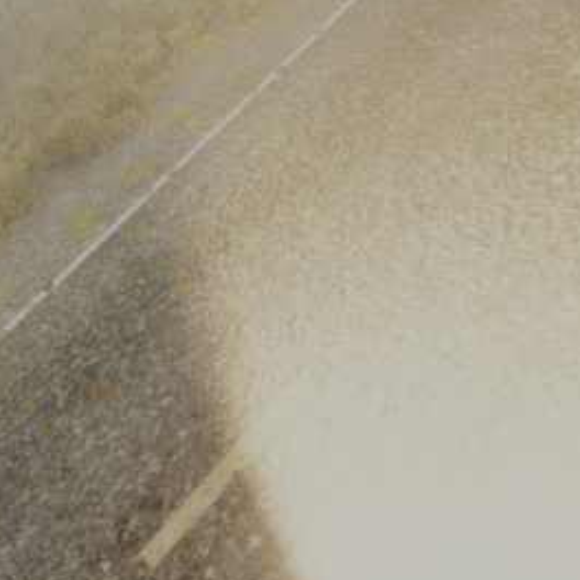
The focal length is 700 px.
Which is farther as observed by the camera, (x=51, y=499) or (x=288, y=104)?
(x=288, y=104)

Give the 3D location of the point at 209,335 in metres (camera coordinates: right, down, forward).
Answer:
(-0.66, 0.36, 5.54)

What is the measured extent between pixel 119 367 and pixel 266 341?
1328 millimetres

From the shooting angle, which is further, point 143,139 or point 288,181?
point 143,139

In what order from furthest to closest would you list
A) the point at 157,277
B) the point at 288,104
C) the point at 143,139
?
the point at 143,139
the point at 288,104
the point at 157,277

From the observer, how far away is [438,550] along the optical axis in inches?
147

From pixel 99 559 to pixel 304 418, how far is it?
1.61 meters

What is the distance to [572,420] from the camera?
403 centimetres

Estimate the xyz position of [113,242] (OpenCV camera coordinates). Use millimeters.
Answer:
(-1916, -504, 7344)

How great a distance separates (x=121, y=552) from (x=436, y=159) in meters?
3.94

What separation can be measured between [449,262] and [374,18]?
4.49m

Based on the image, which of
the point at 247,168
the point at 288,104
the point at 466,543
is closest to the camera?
the point at 466,543

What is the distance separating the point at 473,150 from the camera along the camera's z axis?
599 centimetres

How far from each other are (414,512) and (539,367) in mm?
1127

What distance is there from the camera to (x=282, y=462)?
4.41 meters

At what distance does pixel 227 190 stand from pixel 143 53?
15.6 feet

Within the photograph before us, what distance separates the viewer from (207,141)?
8.17 metres

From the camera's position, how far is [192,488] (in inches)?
177

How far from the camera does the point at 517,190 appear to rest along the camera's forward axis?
18.0 feet

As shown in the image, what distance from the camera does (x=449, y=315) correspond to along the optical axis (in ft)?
15.9

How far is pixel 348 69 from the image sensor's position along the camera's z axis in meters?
7.93

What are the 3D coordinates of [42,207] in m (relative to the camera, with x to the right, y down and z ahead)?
(-3.34, -1.11, 9.07)

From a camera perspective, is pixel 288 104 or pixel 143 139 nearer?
pixel 288 104
